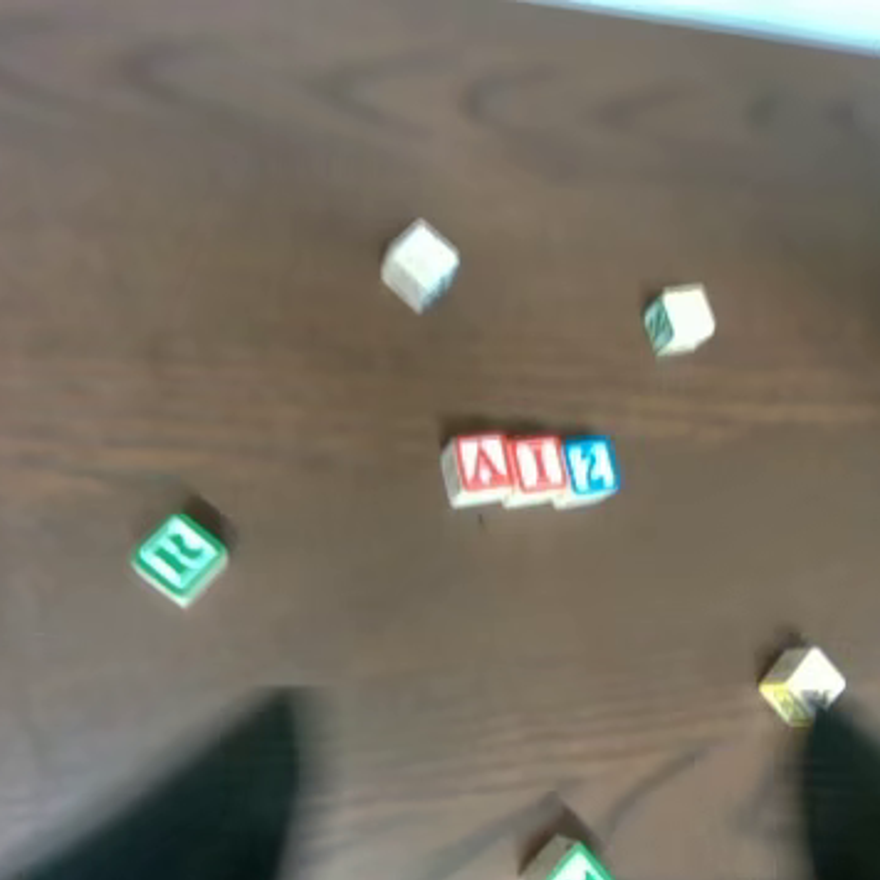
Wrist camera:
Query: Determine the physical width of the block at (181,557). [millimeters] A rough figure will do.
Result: About 32 millimetres
